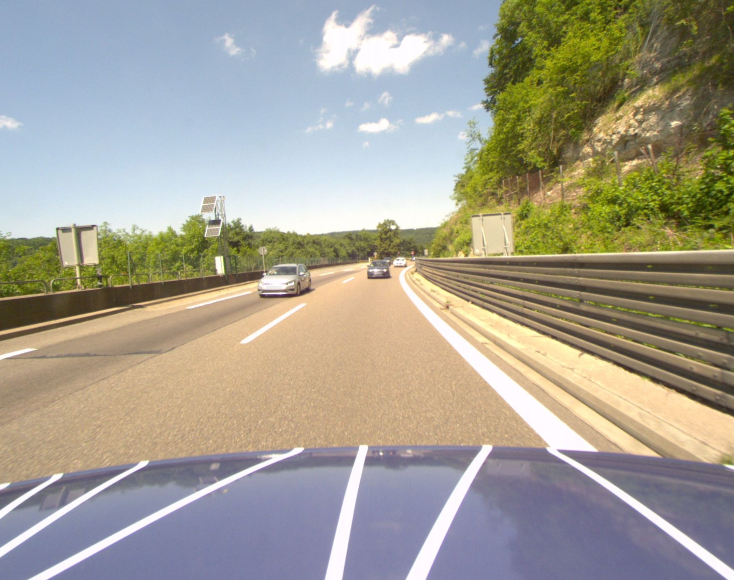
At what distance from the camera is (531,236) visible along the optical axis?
1363 centimetres

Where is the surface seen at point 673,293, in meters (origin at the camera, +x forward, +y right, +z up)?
(3.35, 2.76, -0.02)

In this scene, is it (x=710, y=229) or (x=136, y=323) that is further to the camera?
(x=136, y=323)

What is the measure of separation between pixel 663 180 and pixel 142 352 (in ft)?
42.5

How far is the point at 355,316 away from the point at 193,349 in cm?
470

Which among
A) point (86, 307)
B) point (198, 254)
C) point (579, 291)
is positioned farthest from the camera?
point (198, 254)

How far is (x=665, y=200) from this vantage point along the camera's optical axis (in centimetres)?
905

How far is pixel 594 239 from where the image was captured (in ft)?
33.8

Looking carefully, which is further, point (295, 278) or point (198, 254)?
point (198, 254)

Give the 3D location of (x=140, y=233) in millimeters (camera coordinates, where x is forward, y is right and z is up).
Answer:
(36999, -23241, 5865)

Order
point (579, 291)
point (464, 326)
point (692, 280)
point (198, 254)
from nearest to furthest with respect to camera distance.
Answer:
point (692, 280)
point (579, 291)
point (464, 326)
point (198, 254)

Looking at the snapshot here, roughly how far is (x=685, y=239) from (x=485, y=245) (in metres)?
4.70

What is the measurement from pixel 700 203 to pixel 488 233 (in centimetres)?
502

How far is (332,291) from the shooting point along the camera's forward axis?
18.9m

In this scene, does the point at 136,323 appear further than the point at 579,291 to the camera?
Yes

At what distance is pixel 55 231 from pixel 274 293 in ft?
24.8

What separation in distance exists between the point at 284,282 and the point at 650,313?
13597 millimetres

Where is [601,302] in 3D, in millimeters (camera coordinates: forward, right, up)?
(4587, 2893, -144)

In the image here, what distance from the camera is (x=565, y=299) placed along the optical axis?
5389mm

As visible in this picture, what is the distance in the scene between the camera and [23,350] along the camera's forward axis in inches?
298

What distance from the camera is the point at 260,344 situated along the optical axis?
24.9ft

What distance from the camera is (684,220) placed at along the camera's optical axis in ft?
25.9

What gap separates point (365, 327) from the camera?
8985 millimetres
